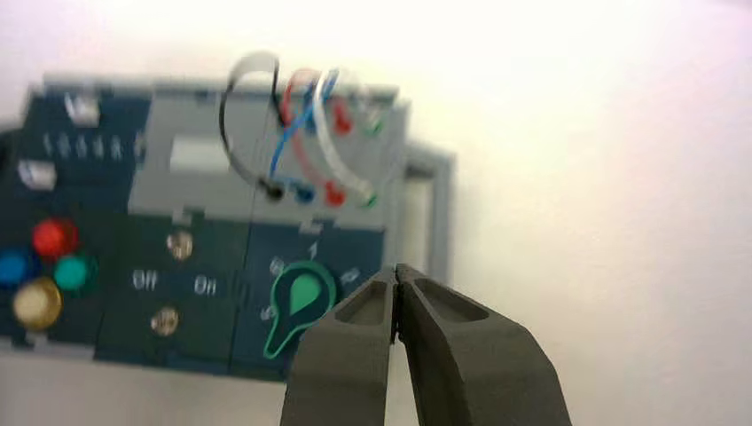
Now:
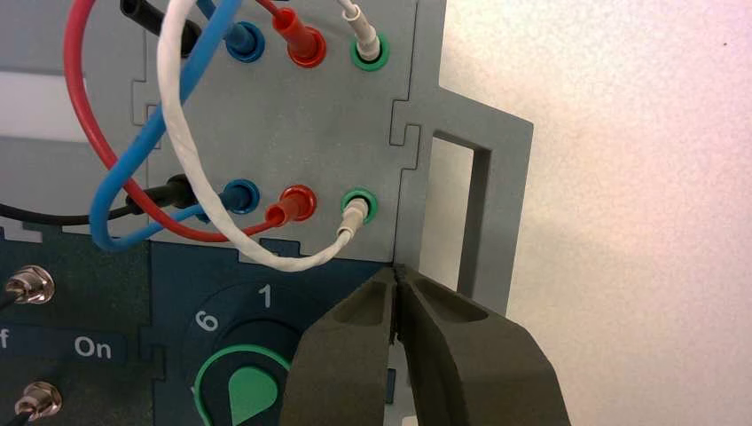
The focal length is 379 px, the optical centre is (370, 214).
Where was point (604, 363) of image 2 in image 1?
[520, 311]
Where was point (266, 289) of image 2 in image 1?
[314, 246]
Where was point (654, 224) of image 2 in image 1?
[533, 223]
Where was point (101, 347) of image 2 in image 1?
[210, 285]
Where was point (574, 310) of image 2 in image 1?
[496, 275]
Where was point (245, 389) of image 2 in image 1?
[301, 289]
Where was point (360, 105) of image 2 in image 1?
[368, 152]
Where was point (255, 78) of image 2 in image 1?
[318, 141]
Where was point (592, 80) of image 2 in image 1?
[486, 150]
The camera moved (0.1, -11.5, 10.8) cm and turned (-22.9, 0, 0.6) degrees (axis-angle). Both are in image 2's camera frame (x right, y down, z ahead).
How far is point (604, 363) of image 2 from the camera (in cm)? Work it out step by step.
Match in image 1: (520, 311)
Lens distortion: small
Without the rotation = (520, 311) rotated by (22.9, 0, -0.6) degrees = (517, 156)
Shift in y = 156 - 363 = -207 px
Pixels from centre = 156 - 214 = -58 px
Depth = (focal length * move down - pixels from centre * move ahead) / shift = (379 * (-11.5) - (-58) * 10.8) / (-207) = (-4358.5 - (-626.4)) / (-207) = -3732.1 / (-207) = 18.0 cm
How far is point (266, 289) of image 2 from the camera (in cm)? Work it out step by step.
Match in image 1: (314, 246)
Lens distortion: small
Without the rotation = (314, 246) rotated by (22.9, 0, -0.6) degrees = (311, 91)
Shift in y = 91 - 289 = -198 px
Pixels from centre = 91 - 214 = -123 px
Depth = (focal length * move down - pixels from centre * move ahead) / shift = (379 * (-11.5) - (-123) * 10.8) / (-198) = (-4358.5 - (-1328.4)) / (-198) = -3030.1 / (-198) = 15.3 cm
